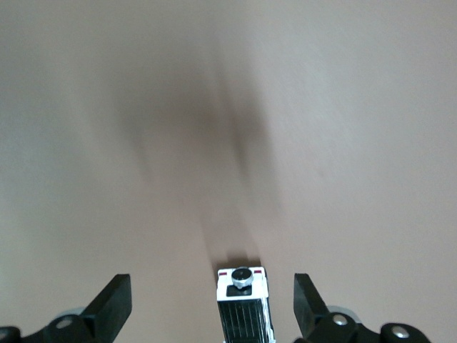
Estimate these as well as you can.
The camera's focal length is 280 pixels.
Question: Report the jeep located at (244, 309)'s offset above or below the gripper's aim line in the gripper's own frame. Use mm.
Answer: Down by 70 millimetres.

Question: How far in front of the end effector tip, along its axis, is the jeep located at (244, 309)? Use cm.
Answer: 8.5 centimetres.

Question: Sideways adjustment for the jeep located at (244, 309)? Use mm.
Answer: Right by 23 millimetres.

